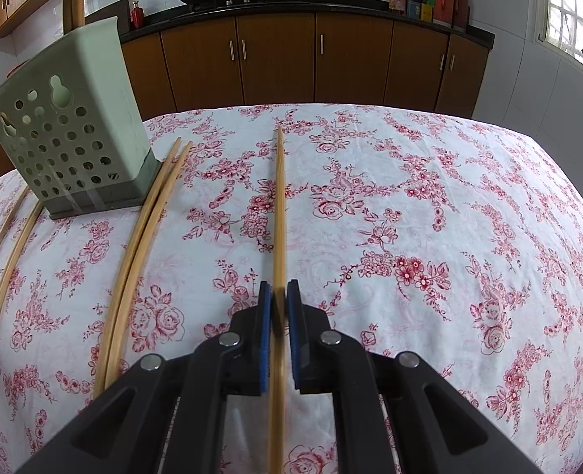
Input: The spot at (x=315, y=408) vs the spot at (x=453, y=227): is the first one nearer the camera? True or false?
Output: true
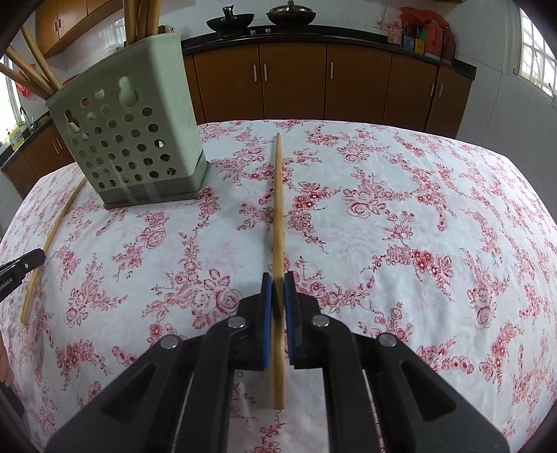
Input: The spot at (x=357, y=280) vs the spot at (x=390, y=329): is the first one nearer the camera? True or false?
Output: false
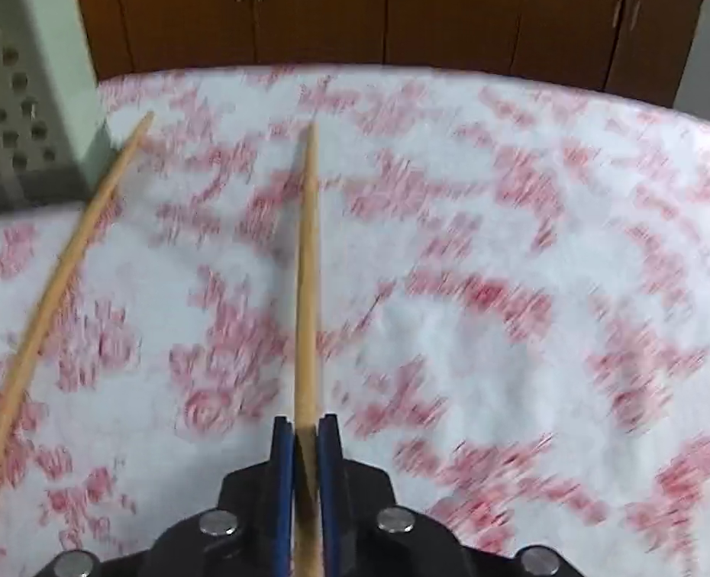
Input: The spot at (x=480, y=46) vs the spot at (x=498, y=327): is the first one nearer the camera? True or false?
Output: false
